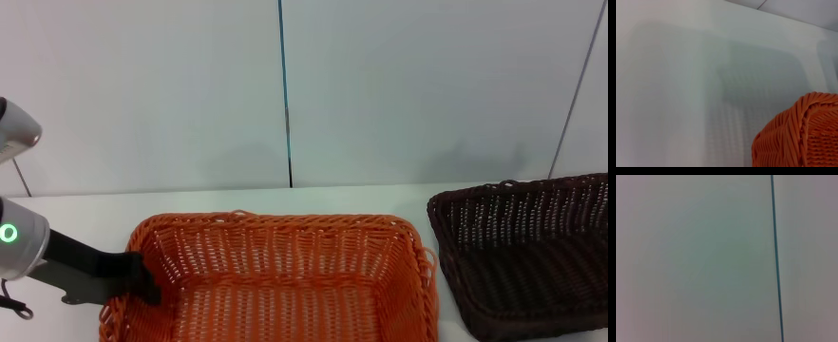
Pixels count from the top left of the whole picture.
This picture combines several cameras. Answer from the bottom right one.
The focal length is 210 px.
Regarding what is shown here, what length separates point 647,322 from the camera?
457mm

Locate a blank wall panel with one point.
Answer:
[692,258]

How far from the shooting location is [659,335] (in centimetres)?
46.6

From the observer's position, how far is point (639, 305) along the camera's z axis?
17.71 inches

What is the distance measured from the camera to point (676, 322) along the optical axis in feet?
1.544

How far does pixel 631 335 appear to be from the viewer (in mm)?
452

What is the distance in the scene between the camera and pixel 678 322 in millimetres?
472

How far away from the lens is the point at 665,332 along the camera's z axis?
468mm
